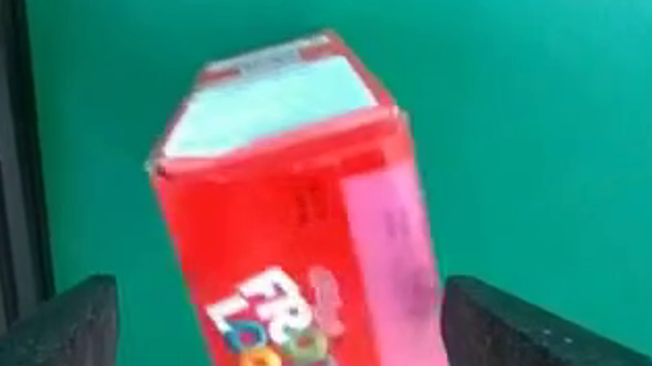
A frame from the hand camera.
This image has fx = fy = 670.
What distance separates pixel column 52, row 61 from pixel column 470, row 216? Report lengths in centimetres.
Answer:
That's roughly 15.6 cm.
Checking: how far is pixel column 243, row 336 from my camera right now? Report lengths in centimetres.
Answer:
Close to 11.3 cm.
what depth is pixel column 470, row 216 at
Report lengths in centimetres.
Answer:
24.7 cm, roughly.
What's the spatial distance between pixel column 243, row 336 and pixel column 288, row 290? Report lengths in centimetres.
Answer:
About 1.2 cm.
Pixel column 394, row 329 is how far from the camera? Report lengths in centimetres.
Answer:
Around 11.4 cm.
